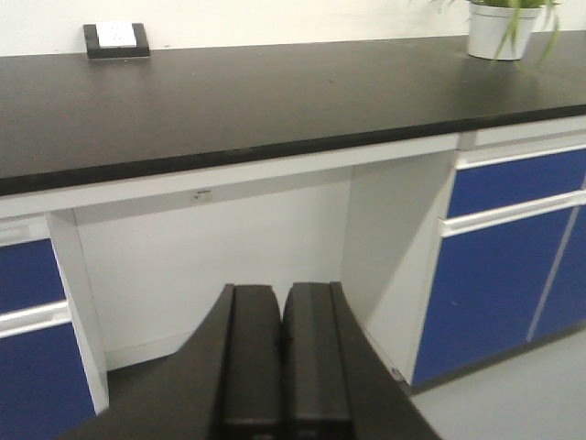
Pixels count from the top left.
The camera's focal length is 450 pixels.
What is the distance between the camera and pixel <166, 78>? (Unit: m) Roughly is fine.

0.97 meters

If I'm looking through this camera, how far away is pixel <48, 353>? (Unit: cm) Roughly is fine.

71 centimeters

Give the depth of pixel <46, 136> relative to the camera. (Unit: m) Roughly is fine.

0.67 meters

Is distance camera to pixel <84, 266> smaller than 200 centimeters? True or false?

true

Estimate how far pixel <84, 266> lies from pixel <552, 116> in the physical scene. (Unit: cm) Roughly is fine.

102 centimeters

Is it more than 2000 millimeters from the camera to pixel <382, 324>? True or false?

false

